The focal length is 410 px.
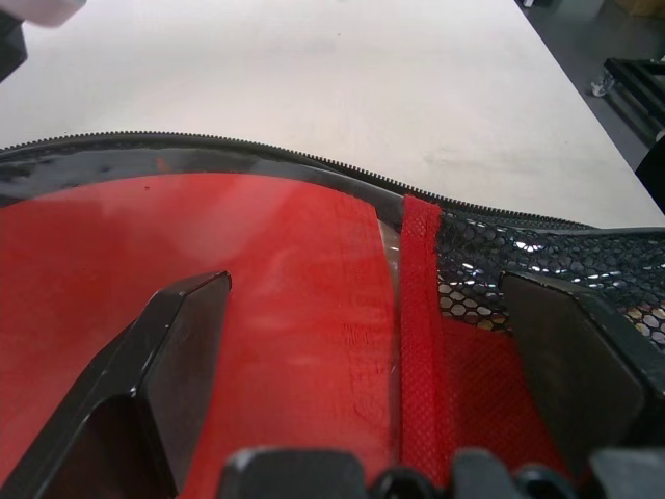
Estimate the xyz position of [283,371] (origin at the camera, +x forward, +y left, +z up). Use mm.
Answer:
(97, 11, -29)

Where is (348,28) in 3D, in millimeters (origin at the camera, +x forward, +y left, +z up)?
(259, -11, 139)

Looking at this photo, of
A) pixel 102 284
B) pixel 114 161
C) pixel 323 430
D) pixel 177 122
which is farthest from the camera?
pixel 177 122

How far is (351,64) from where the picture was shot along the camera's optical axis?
22.9 cm

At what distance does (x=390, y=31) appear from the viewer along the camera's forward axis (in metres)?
0.26

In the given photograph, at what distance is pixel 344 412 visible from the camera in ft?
0.30

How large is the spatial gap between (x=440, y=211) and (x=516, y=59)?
0.19 m

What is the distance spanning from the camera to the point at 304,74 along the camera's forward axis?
0.22 metres

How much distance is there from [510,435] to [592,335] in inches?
1.27

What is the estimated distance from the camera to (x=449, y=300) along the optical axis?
0.11 m

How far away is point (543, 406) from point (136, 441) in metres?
0.07

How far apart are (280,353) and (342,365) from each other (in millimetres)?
15

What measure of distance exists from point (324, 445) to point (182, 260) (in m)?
0.07

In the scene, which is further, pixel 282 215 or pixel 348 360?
pixel 282 215

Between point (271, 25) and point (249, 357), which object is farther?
point (271, 25)

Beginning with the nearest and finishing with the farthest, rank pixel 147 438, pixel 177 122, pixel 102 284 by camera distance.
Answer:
pixel 147 438 → pixel 102 284 → pixel 177 122

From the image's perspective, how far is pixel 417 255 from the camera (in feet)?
0.38

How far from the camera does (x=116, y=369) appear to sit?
0.06 meters

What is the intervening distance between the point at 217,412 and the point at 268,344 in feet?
0.06

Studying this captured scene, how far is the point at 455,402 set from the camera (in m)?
0.09

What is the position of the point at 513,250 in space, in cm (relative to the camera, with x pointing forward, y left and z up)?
(11.5, -5.1, 0.0)

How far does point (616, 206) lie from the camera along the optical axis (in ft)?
0.56

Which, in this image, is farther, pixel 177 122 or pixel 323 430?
pixel 177 122
